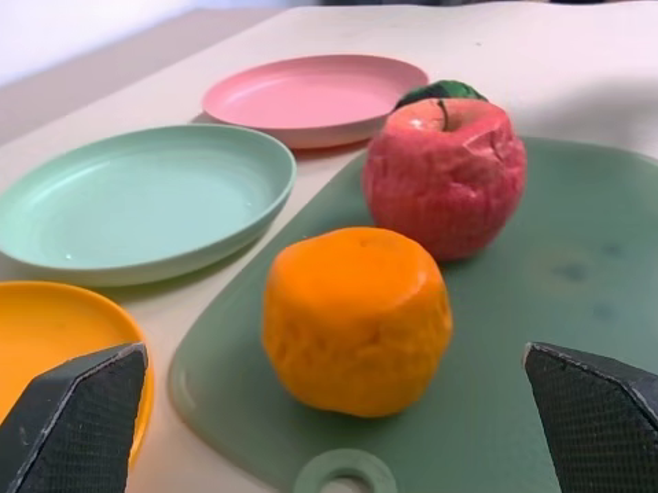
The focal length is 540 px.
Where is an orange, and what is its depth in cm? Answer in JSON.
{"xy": [355, 319], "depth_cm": 17.3}
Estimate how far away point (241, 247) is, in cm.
31.5
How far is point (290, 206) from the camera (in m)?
0.349
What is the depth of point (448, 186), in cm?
23.6
